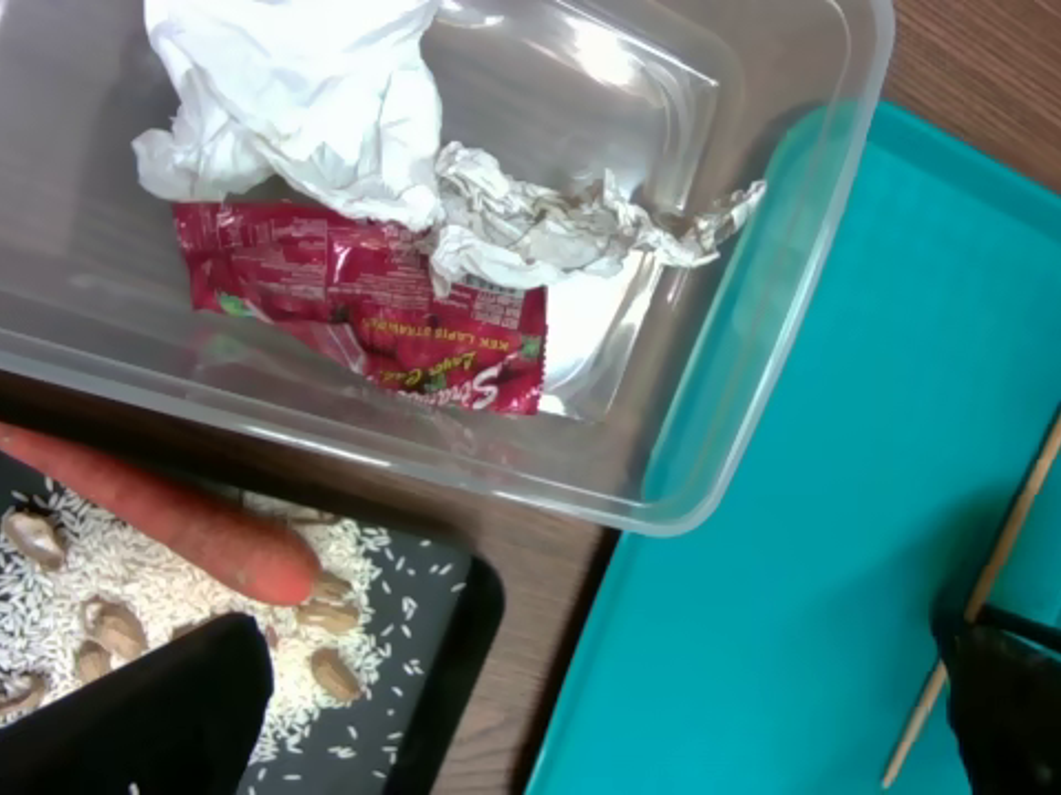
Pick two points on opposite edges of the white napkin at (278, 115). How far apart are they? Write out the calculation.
Physical size ≈ 8.3 cm
Edge pixels: (177, 115), (440, 115)
Size in the image = 440 - 177 = 263 px
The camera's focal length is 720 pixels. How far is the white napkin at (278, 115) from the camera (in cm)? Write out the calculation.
Depth = focal length × physical size / size in the image = 720 × 8.3 / 263 = 22.7 cm
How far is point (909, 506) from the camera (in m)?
0.38
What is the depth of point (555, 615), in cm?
34.2
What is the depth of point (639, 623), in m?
0.35
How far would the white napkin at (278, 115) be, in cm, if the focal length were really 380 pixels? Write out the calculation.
Depth = focal length × physical size / size in the image = 380 × 8.3 / 263 = 12.0 cm
